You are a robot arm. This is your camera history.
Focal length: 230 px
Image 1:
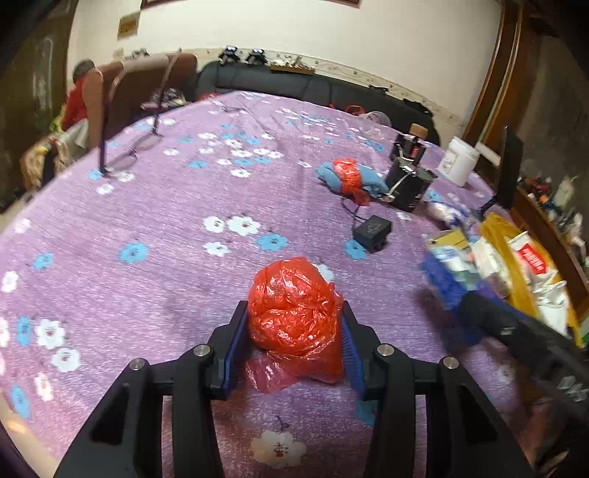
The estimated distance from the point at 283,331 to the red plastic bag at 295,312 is 1 centimetre.
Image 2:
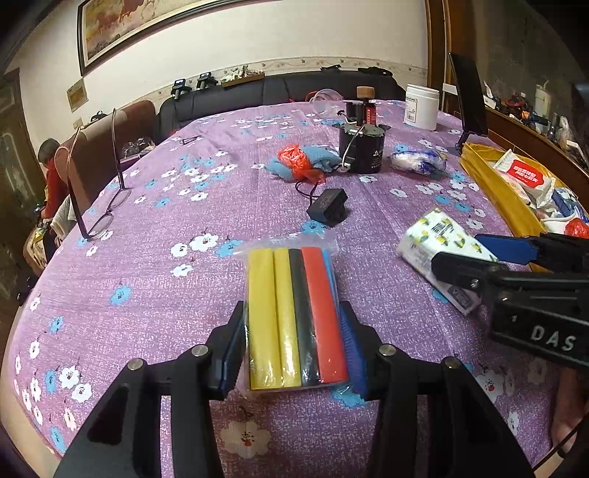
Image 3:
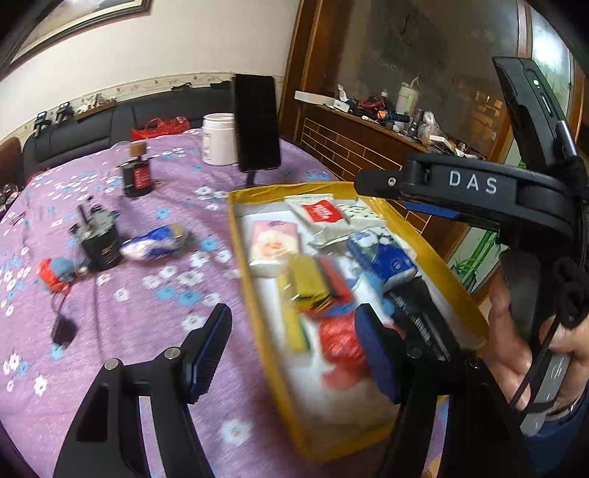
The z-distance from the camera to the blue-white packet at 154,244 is 22 centimetres.
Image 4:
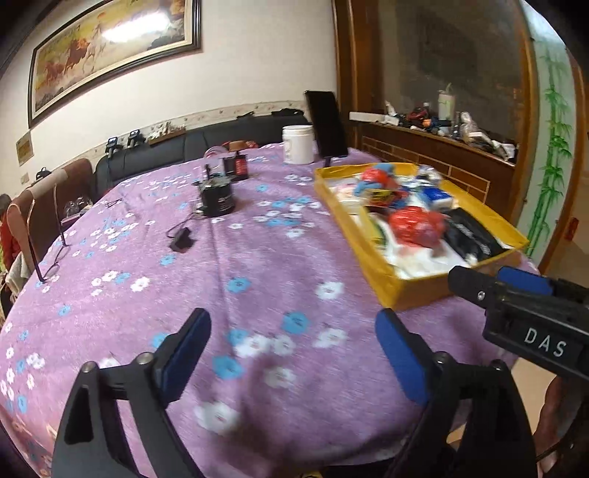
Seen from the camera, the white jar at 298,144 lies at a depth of 56 centimetres.
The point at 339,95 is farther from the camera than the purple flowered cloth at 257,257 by 127 centimetres.
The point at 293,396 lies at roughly 12 centimetres from the camera.
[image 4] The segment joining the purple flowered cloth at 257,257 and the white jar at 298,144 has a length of 42 centimetres.
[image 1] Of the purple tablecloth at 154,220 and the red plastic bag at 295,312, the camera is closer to the red plastic bag.
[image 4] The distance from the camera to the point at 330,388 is 13 centimetres.
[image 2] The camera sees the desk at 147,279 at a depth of 16 centimetres.
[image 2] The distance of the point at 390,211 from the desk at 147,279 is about 23 centimetres.
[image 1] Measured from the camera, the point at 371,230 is 19 centimetres away.
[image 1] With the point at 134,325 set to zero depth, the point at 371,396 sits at -4 centimetres.
